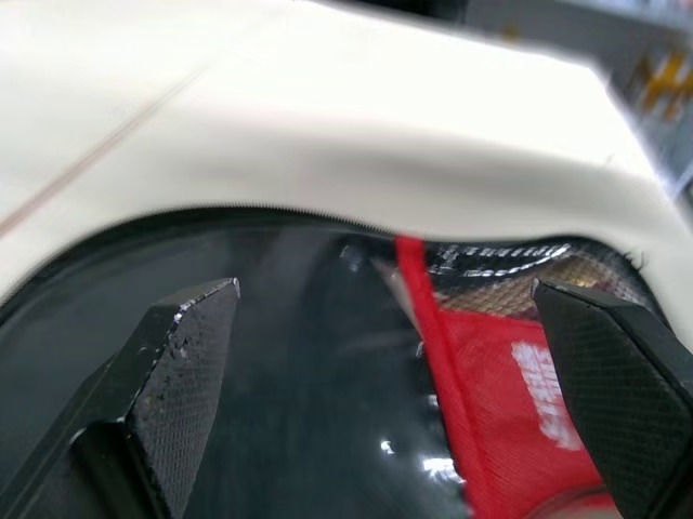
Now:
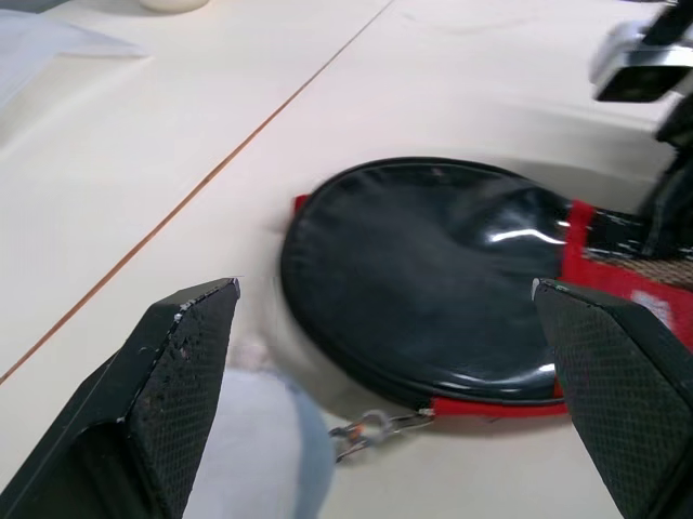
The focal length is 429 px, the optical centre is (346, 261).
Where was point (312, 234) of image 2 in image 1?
hidden
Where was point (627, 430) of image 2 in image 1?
on the gripper
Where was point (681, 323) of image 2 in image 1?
hidden
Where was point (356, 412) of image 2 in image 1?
out of view
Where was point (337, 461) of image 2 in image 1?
out of view
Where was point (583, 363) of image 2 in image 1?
on the gripper
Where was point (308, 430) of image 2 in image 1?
out of view
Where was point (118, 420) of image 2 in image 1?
on the gripper
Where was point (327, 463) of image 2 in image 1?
out of view
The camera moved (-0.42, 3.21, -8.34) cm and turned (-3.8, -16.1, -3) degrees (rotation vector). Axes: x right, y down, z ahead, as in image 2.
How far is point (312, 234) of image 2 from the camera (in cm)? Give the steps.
Match in image 1: hidden, so can't triangulate
Estimated depth ≈ 26.0 cm
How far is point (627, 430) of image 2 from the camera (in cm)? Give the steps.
Match in image 1: it moves with the camera, so can't triangulate
Estimated depth ≈ 6.8 cm
